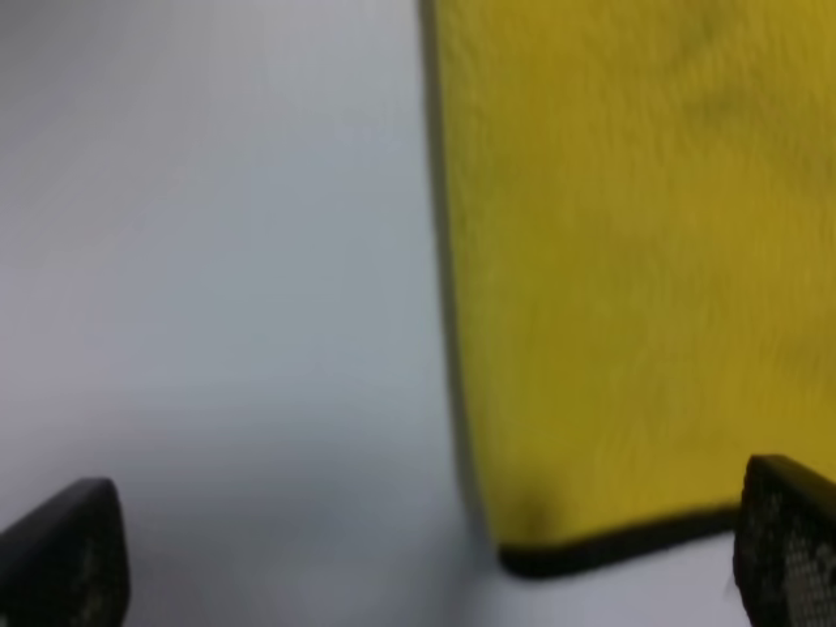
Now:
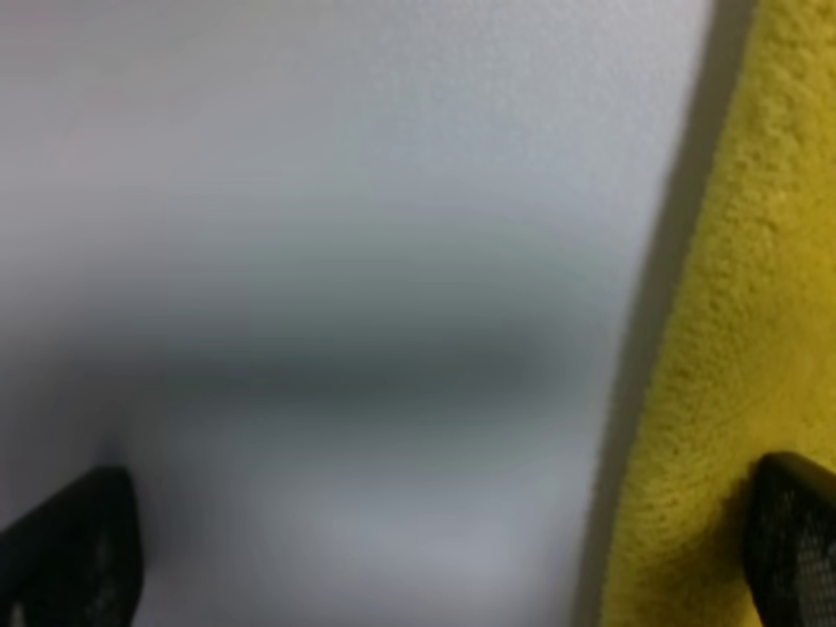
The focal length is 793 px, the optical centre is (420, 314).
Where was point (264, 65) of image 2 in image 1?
[146, 81]
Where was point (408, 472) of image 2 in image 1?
[302, 333]
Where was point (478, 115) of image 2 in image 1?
[284, 86]
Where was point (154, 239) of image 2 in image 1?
[102, 202]
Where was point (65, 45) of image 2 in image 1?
[26, 91]
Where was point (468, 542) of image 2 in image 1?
[356, 377]
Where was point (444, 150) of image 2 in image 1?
[269, 112]
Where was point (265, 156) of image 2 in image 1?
[159, 136]
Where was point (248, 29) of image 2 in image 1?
[132, 61]
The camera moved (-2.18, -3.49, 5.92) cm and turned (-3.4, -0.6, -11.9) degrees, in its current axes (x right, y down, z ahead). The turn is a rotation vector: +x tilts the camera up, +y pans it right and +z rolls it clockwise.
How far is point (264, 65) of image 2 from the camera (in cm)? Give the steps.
Match in image 1: (146, 81)
Lens distortion: small
Without the rotation = (146, 81) rotated by (3.4, 0.6, 11.9) degrees = (209, -22)
Shift in y = -22 - 65 = -87 px
Pixels from centre = -22 - 314 = -336 px
Depth = (focal length * move down - pixels from centre * move ahead) / shift = (793 * (-3.49) - (-336) * 5.92) / (-87) = (-2767.57 - (-1989.12)) / (-87) = -778.45 / (-87) = 8.9 cm
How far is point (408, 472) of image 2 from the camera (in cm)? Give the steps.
Match in image 1: (302, 333)
Lens distortion: small
Without the rotation = (302, 333) rotated by (3.4, 0.6, 11.9) degrees = (314, 262)
Shift in y = 262 - 472 = -210 px
Pixels from centre = 262 - 314 = -52 px
Depth = (focal length * move down - pixels from centre * move ahead) / shift = (793 * (-3.49) - (-52) * 5.92) / (-210) = (-2767.57 - (-307.84)) / (-210) = -2459.73 / (-210) = 11.7 cm
